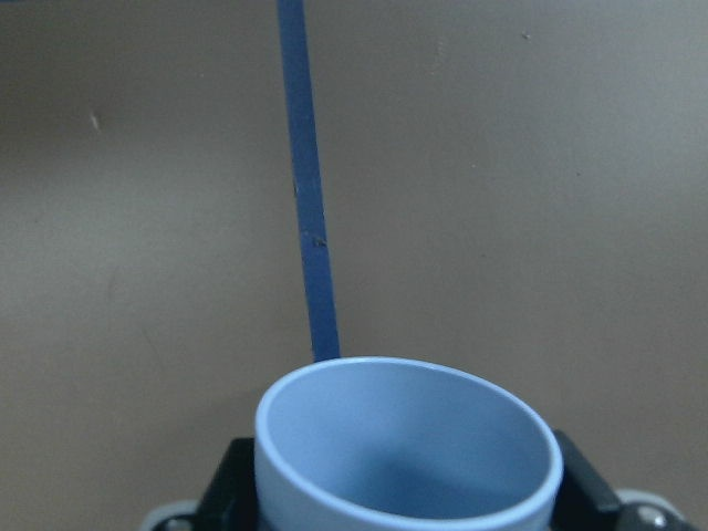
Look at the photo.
Input: sideways move needed to align with the cup located at (372, 443) in cm?
Output: left 0.7 centimeters
Input: How far must the jaws travel forward to reach the level of the cup located at (372, 443) in cm?
Output: 1.0 centimeters
